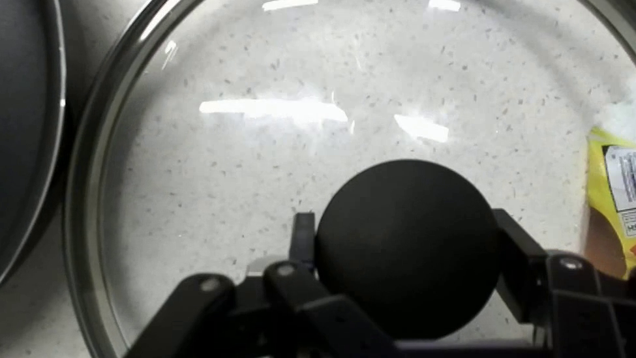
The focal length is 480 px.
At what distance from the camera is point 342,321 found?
0.299 ft

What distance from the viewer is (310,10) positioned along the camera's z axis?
0.239 m

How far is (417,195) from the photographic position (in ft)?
0.494

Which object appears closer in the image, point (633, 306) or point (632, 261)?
point (633, 306)

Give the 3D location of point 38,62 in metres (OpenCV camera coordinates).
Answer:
(-0.133, -0.055, 0.226)

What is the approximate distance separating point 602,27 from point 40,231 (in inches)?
11.75

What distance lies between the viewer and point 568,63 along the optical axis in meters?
0.252

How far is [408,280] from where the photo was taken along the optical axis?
14.4 centimetres

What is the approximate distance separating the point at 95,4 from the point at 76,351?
0.173 m

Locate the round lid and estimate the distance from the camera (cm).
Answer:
(308, 146), 24.3 cm

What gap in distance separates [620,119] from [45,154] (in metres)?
0.281

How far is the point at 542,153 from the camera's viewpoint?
25.3 cm

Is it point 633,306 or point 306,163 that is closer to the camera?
point 633,306

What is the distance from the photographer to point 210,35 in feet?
0.773

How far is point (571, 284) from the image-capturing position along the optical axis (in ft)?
0.365

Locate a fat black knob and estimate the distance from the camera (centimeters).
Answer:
(409,244), 14.6 centimeters

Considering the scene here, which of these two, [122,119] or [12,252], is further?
[122,119]

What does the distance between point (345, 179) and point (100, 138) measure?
119mm

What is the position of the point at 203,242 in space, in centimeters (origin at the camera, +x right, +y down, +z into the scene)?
(-5.9, 3.3, 24.1)
